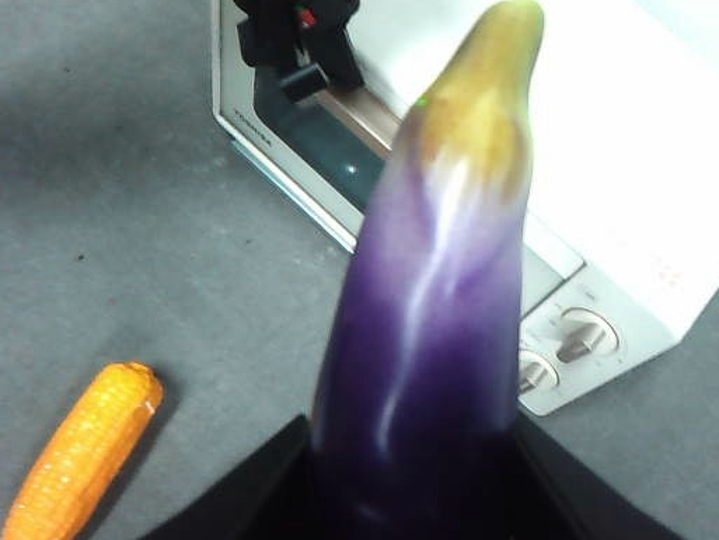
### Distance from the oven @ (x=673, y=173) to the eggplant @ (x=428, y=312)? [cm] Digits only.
34.7

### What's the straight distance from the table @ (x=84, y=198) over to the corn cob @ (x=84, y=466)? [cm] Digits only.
21.8

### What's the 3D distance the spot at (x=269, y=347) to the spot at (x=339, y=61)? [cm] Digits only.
23.3

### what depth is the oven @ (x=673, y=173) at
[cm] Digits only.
37.6

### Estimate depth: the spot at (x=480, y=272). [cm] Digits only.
8.9

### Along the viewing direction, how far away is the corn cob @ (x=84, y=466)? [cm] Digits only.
39.6

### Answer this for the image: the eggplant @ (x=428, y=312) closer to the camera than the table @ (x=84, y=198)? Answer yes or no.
Yes

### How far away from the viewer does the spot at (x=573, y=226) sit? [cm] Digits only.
34.0

